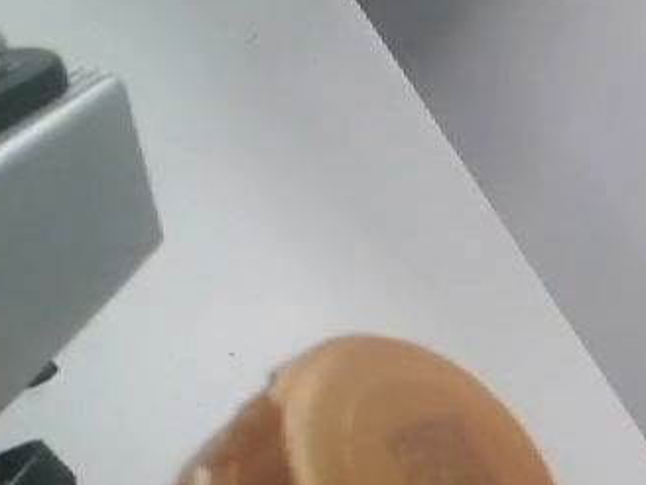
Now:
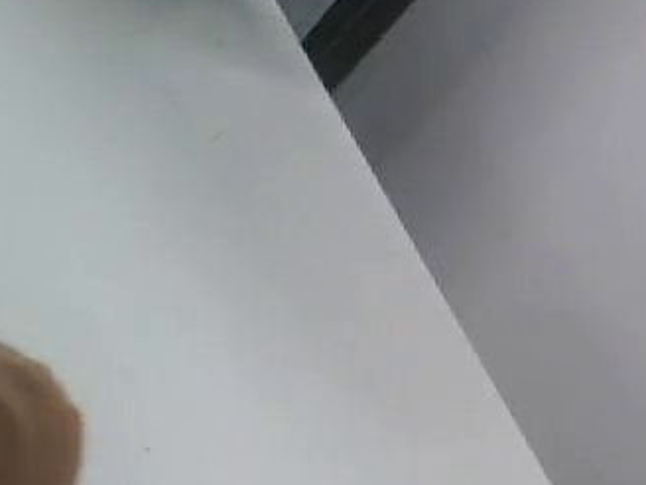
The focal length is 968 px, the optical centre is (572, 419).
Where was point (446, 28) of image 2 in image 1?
out of view
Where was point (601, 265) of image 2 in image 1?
[630, 184]
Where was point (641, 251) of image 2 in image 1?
out of view
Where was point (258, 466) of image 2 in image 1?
hidden
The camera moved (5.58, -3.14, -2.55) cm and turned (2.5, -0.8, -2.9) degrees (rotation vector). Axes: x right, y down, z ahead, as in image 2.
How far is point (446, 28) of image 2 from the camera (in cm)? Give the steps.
Same point in image 1: out of view, so can't triangulate
Depth ~ 116.0 cm
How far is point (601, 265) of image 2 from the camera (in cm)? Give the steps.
Same point in image 1: (630, 184)
Lens distortion: small
With the camera's turn undone = (630, 184) rotated by (-2.5, 0.8, 2.9) degrees = (654, 232)
Disparity in x = 654 - 601 = 53 px
Pixels from centre = 654 - 572 = 82 px
Depth = (focal length * move right - pixels from centre * move ahead) / disparity = (968 * 5.58 - 82 * (-2.55)) / 53 = (5401.44 - (-209.1)) / 53 = 5610.54 / 53 = 105.9 cm
